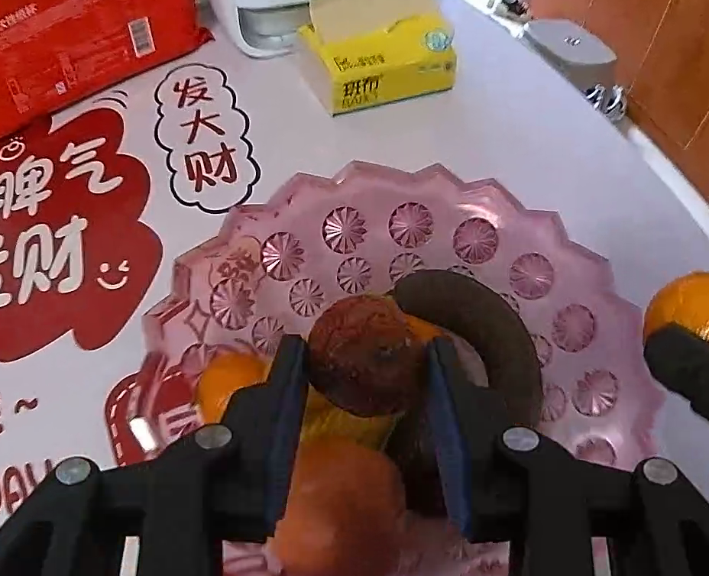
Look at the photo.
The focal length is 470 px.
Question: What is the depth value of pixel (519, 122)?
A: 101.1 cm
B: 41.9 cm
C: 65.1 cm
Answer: B: 41.9 cm

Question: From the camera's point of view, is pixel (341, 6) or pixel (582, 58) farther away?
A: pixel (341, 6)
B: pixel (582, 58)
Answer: B: pixel (582, 58)

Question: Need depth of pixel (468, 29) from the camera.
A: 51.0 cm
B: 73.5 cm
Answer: A: 51.0 cm

